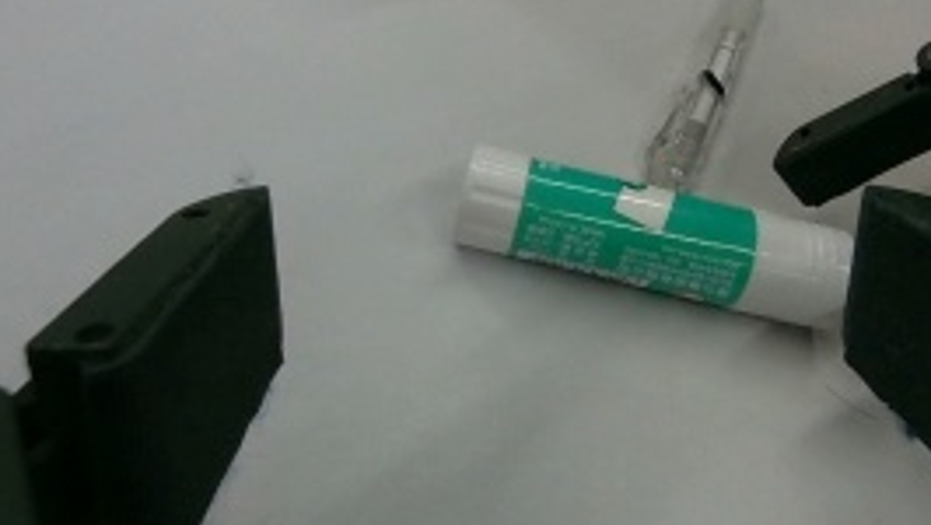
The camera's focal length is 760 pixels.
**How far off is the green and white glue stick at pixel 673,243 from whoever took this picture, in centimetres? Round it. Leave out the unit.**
18

